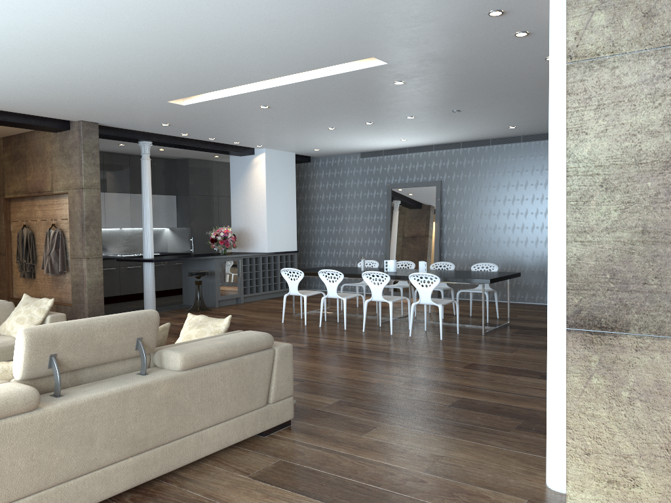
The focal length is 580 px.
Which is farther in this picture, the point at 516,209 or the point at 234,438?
the point at 516,209

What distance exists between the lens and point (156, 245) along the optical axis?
13.0m

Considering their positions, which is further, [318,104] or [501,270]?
[501,270]

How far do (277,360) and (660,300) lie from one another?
8.36 feet

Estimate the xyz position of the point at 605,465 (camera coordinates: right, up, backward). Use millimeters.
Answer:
(1007, -797, -2164)

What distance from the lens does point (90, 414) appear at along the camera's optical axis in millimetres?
2857

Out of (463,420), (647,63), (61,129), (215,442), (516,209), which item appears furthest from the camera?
(516,209)

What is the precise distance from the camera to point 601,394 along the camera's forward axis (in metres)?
2.16

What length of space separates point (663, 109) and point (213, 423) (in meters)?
2.85

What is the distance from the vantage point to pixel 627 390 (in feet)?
6.92

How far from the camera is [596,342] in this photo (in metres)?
2.16

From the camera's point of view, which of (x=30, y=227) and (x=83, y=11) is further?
(x=30, y=227)

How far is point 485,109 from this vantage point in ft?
26.2

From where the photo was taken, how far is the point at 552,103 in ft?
9.90

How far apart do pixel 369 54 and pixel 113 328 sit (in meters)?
3.48

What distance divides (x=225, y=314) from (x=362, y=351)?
12.3ft

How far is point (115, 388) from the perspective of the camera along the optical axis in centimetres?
300

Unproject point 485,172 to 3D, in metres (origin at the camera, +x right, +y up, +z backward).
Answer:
(2.77, 1.46, -10.74)

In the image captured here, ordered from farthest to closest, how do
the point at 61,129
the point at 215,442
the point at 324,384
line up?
1. the point at 61,129
2. the point at 324,384
3. the point at 215,442

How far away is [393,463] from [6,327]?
13.9 feet

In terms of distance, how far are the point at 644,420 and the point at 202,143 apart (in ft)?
31.1

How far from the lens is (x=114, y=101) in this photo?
711 cm

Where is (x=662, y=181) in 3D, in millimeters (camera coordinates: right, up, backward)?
(1136, 245, -2017)
